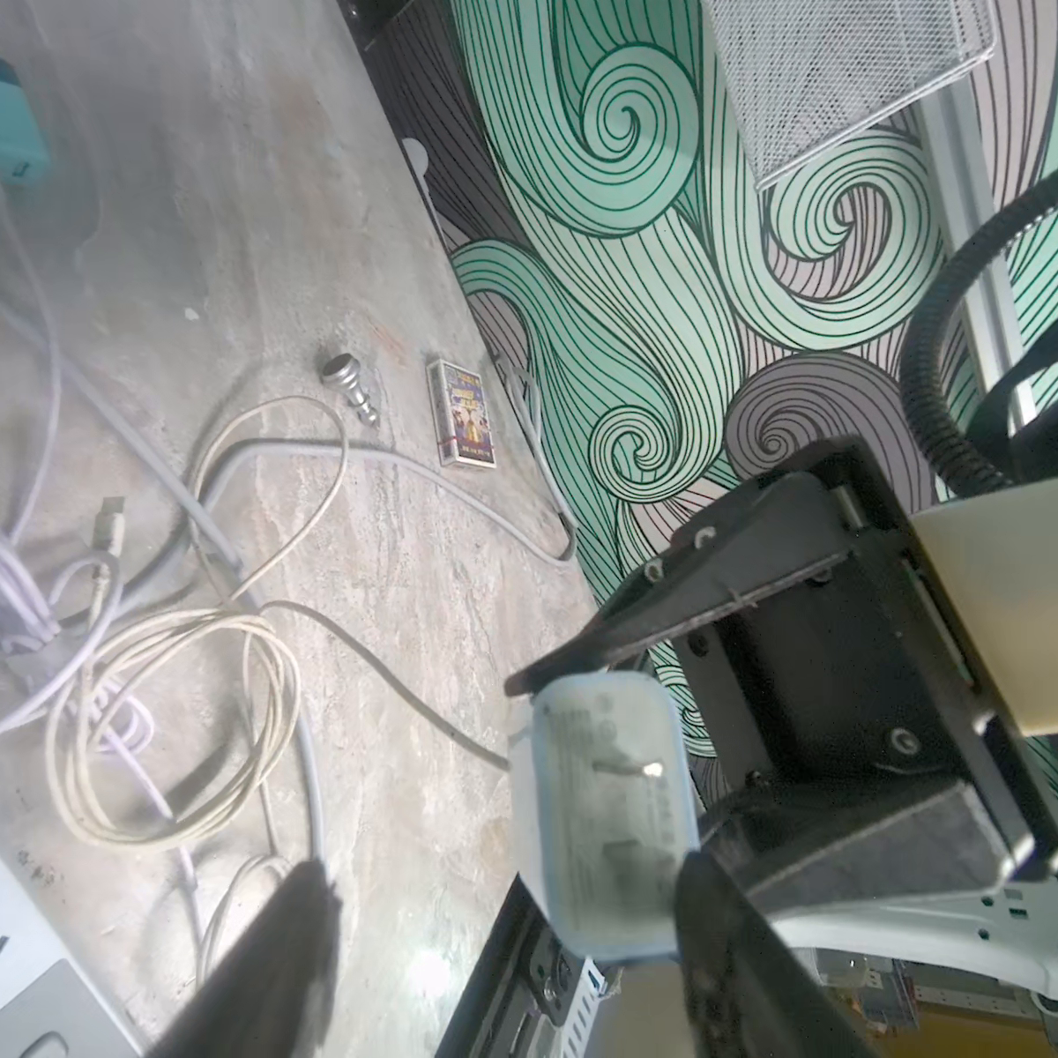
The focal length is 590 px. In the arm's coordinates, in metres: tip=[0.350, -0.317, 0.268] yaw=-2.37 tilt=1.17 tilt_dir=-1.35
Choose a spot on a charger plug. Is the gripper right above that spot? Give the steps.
Charger plug: pixel (599, 816)
Spot straight below the gripper: (11, 850)
Error right in the picture ≈ 0.013 m
Error up in the picture ≈ 0.009 m
Picture right, in the arm's axes = (cos(yaw), sin(yaw)) = (cos(-2.37), sin(-2.37)) = (-0.717, -0.697)
Picture up, in the arm's axes = (-sin(yaw), cos(yaw)) = (0.697, -0.717)
Move = error right · picture right + error up · picture up = 0.013 · (-0.717, -0.697) + 0.009 · (0.697, -0.717) = (-0.003, -0.016) m
Target = tip + move = (0.350, -0.317) + (-0.003, -0.016) = (0.347, -0.333) m
Distance to move = √((-0.003)² + (-0.016)²) = 0.016 m
Lined up (within 0.02 m)? 0.016 < 0.02, so yes
